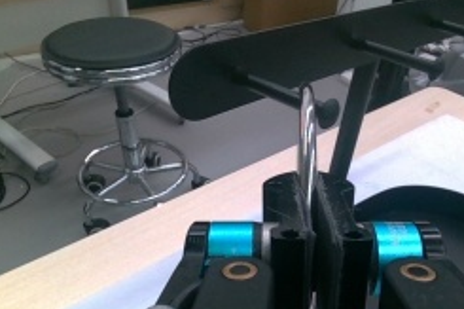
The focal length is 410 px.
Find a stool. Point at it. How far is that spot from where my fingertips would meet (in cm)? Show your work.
Where the fingertips would meet: pixel (304, 231), depth ~ 11.4 cm
Stool: pixel (108, 50), depth ~ 90.2 cm
Ahead = object depth - fingertip depth = 90.2 - 11.4 = 78.8 cm
Right of the fingertips ~ -36.3 cm
Down from the fingertips ~ -34.8 cm
Total distance = sqrt(ahead**2 + right**2 + down**2) = sqrt(78.8**2 + (-36.3)**2 + (-34.8)**2) = 93.5 cm
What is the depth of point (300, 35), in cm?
15.3
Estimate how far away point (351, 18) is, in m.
0.170
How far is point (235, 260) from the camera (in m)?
0.078
